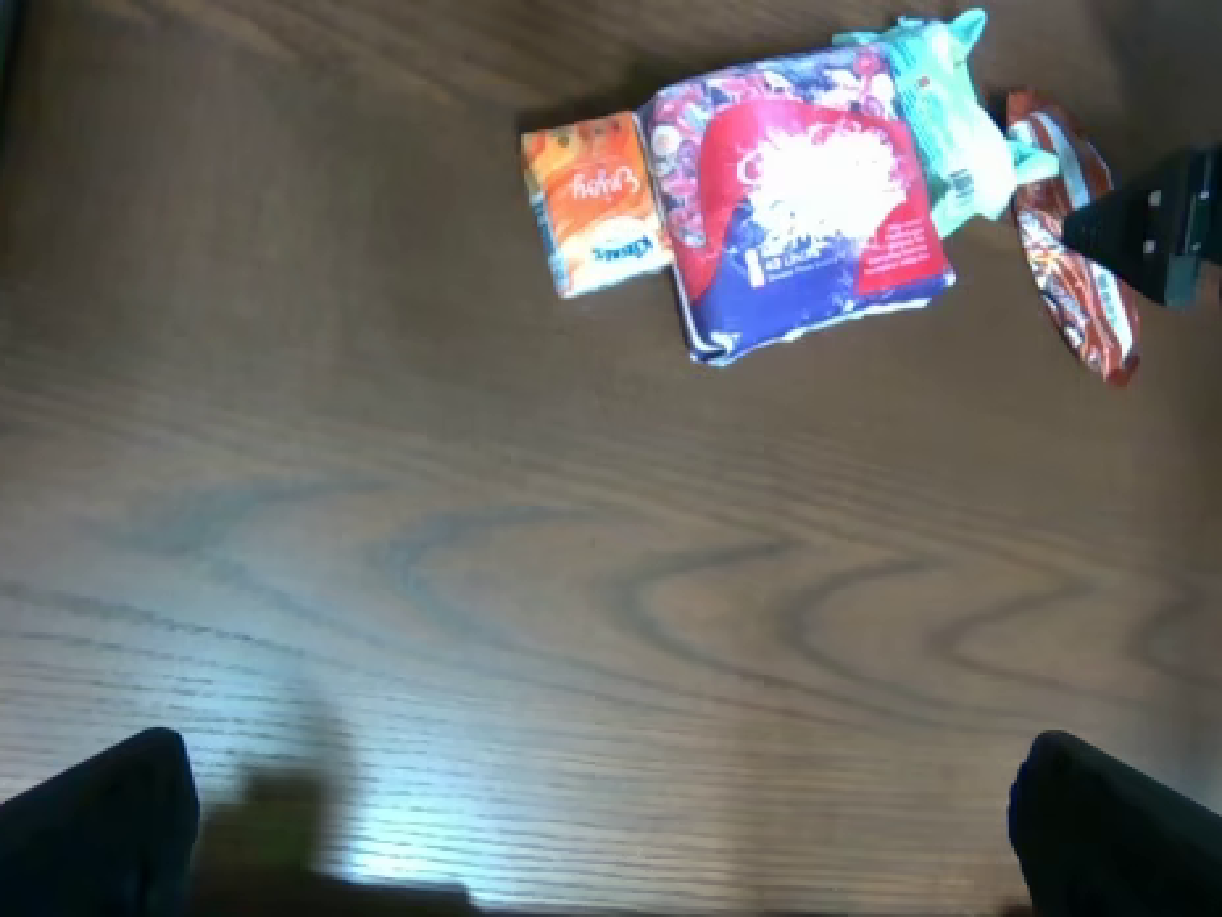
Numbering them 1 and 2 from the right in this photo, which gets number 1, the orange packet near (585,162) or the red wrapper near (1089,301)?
the red wrapper
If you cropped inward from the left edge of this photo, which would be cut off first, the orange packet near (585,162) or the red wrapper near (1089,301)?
the orange packet
